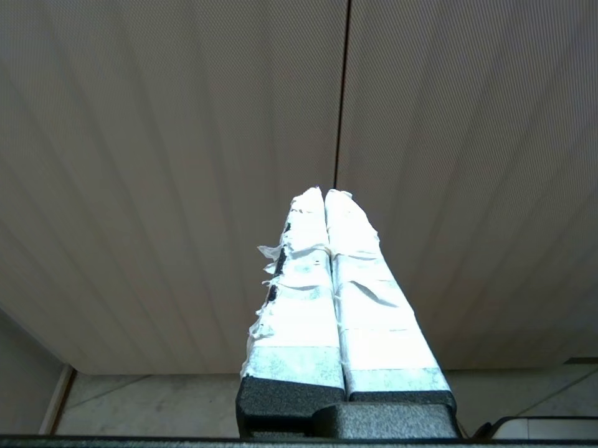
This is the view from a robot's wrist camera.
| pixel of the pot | Pot not visible |
| the ribbed closed doors at column 139, row 156 / the spot at column 529, row 270 distance | 42.3 centimeters |
